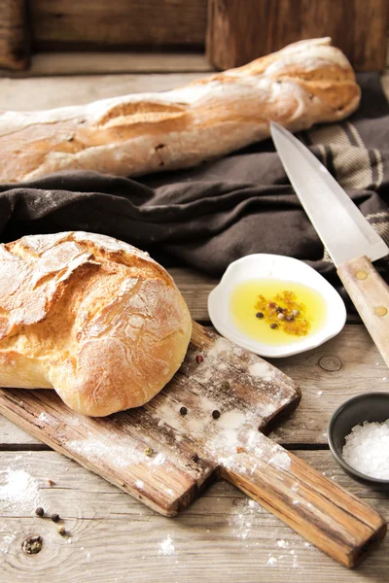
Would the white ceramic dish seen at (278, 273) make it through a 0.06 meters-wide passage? No.
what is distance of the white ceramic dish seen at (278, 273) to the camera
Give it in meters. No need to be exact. Roughly 0.88 meters.
